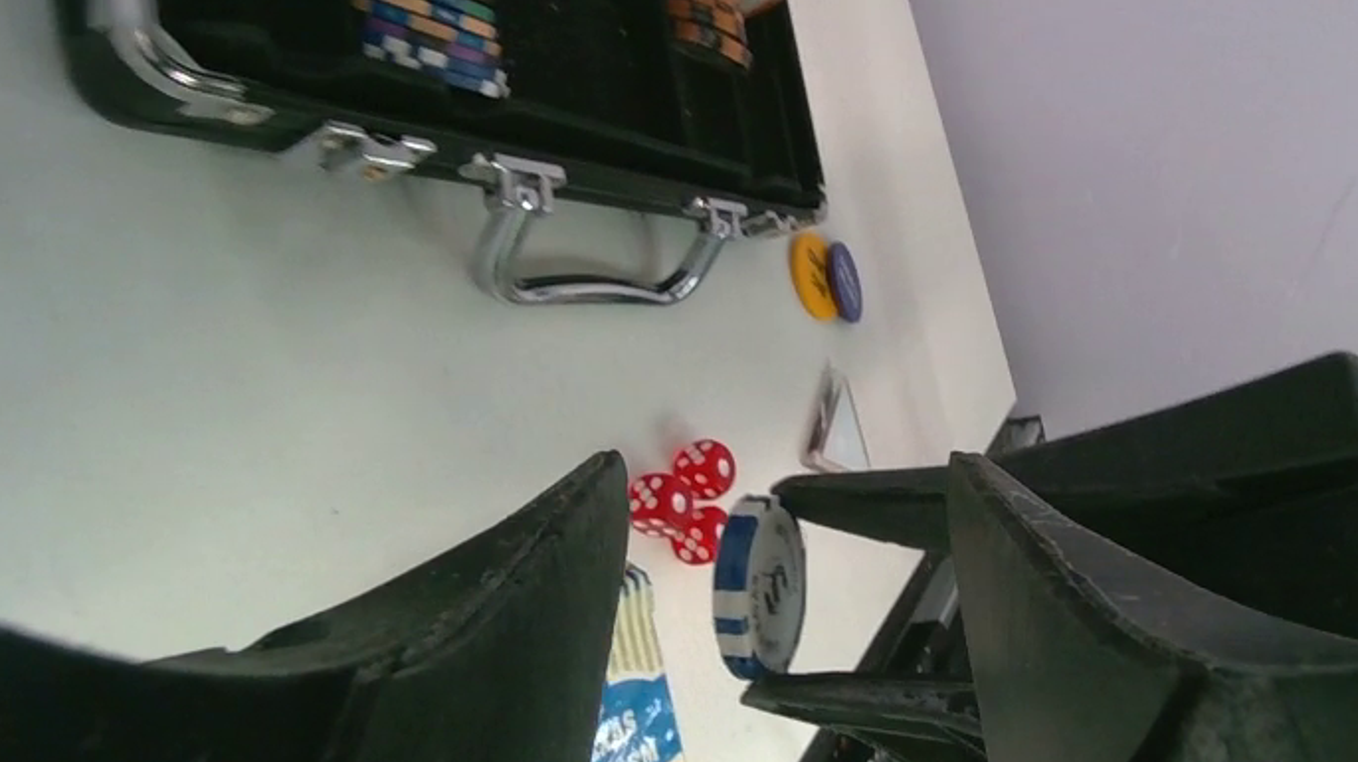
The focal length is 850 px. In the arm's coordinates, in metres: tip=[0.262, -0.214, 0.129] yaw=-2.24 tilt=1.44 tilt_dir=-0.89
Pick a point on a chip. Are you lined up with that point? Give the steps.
Chip: pixel (759, 590)
Spot straight below the gripper: (350, 551)
Error right in the image ≈ 0.026 m
Error up in the image ≈ -0.015 m
Image right, in the arm's axes = (cos(yaw), sin(yaw)) = (cos(-2.24), sin(-2.24)) = (-0.620, -0.784)
Image up, in the arm's axes = (-sin(yaw), cos(yaw)) = (0.784, -0.620)
Move = error right × image right + error up × image up = 0.026 × (-0.620, -0.784) + (-0.015) × (0.784, -0.620) = (-0.028, -0.011) m
New position = tip + move = (0.262, -0.214) + (-0.028, -0.011) = (0.234, -0.225) m
Distance to move = √((-0.028)² + (-0.011)²) = 0.030 m
Lined up (within 0.02 m)? 0.030 ≥ 0.02, so no
